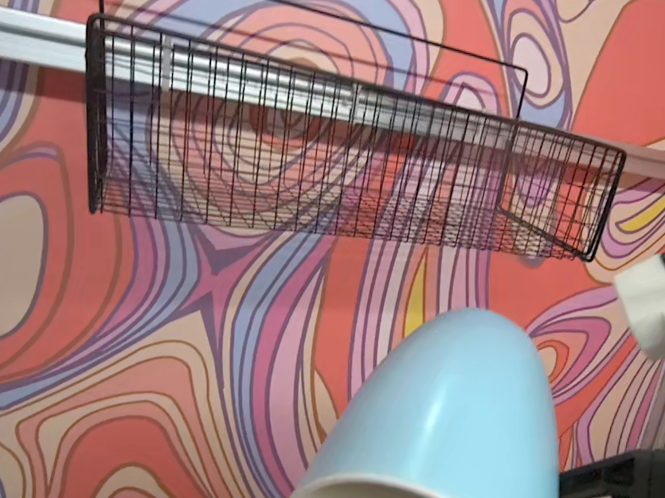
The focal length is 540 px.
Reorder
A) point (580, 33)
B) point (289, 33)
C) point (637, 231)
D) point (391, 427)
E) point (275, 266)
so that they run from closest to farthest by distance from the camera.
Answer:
point (391, 427) < point (289, 33) < point (275, 266) < point (580, 33) < point (637, 231)

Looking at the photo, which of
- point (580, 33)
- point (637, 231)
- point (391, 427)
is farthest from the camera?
point (637, 231)

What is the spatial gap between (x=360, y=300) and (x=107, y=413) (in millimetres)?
262

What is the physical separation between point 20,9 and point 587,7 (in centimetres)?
52.6

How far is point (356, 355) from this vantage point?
1.949ft

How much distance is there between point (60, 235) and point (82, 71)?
134mm

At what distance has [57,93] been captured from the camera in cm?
46.4

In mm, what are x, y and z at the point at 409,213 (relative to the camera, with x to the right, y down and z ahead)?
(86, -33, 573)

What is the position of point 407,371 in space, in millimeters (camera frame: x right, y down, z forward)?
(22, 33, 148)

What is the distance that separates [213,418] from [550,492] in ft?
1.541

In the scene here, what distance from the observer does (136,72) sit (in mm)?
430

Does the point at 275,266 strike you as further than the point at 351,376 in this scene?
No

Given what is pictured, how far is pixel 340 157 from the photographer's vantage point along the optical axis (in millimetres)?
542

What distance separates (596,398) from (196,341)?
56.7 cm

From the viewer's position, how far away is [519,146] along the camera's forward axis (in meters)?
0.561

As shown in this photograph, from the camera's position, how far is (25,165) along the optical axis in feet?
1.535

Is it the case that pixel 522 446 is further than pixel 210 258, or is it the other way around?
pixel 210 258

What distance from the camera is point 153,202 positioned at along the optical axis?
0.497m

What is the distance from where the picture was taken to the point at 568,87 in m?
0.595

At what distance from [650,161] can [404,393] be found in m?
0.610

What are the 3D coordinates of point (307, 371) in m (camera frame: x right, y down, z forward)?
(-0.023, 0.127, 0.579)

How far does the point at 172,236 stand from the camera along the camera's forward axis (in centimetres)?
51.2
